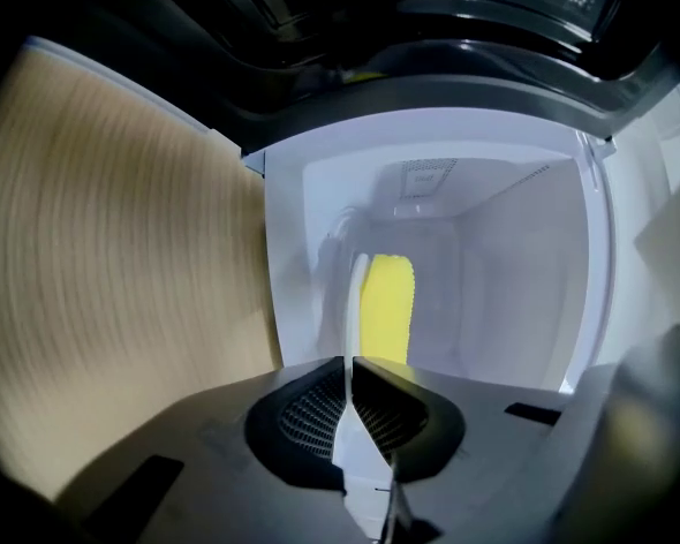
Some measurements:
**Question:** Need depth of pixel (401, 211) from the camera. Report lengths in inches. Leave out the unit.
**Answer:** 10.4

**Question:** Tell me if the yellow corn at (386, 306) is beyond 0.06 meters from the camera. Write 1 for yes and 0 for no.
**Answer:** 1

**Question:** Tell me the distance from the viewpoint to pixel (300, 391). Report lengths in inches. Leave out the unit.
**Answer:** 2.6

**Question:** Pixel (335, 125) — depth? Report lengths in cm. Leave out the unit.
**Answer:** 7.3

